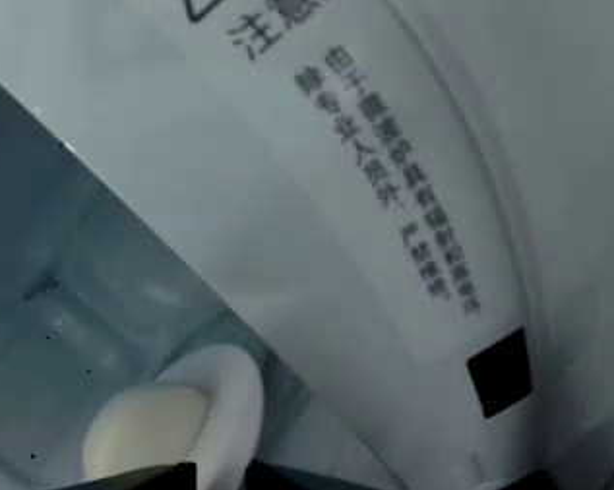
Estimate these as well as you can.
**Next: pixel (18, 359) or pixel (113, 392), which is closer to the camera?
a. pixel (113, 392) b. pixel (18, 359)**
b

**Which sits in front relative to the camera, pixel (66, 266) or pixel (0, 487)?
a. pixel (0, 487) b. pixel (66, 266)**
a

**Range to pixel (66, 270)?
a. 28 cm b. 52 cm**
a

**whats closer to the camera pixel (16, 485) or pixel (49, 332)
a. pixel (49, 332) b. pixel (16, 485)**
b

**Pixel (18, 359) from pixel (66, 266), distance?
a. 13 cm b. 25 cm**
a

